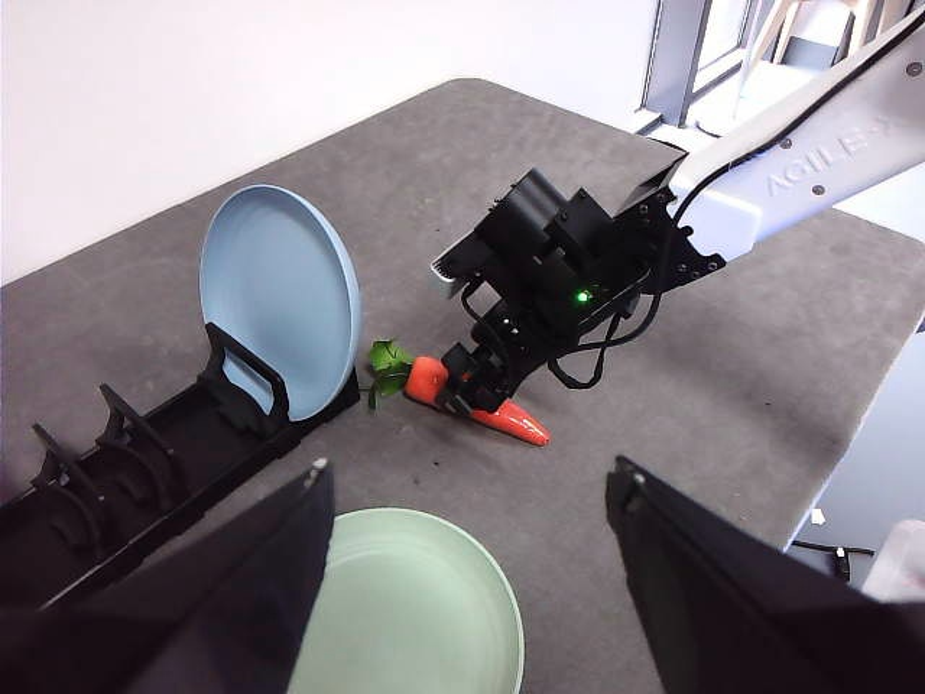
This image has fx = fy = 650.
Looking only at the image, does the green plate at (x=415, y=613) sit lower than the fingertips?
yes
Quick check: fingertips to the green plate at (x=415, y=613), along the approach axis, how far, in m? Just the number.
0.254
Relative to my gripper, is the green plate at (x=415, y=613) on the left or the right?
left
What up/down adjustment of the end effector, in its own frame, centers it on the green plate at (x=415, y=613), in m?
down: 0.266
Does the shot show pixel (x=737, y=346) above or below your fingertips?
above
